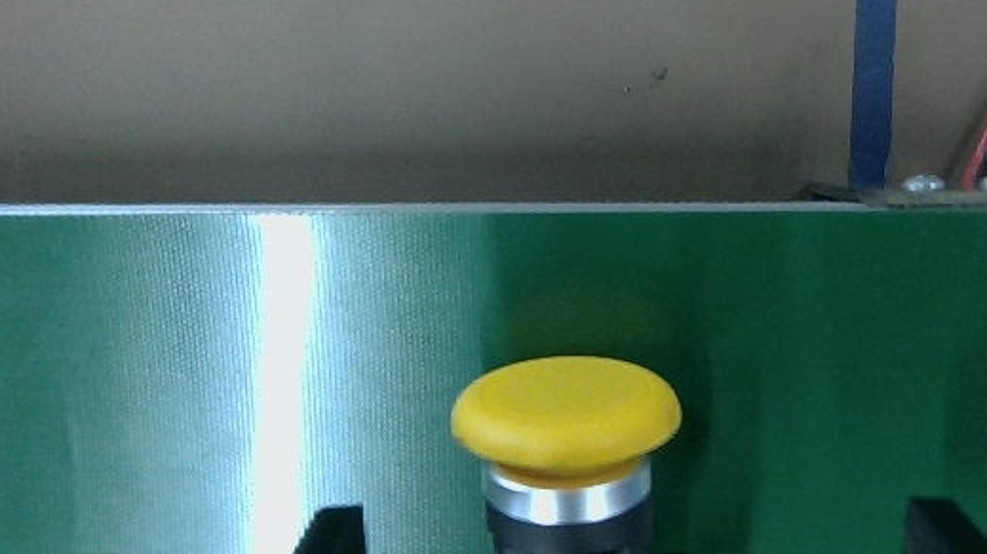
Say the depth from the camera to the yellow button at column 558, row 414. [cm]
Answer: 15 cm
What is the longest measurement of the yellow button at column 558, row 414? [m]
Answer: 0.04 m
